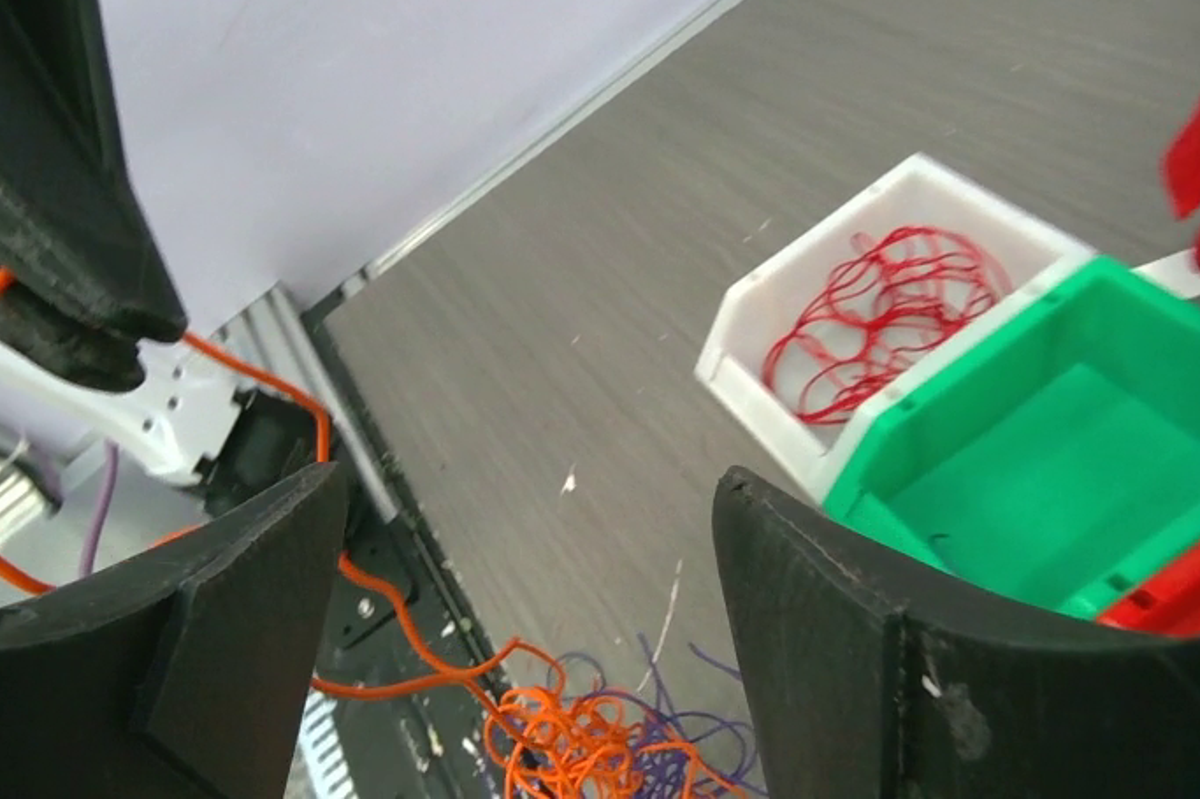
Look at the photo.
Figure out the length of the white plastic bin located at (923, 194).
185 millimeters, roughly.
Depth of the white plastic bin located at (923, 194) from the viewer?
Roughly 447 millimeters.
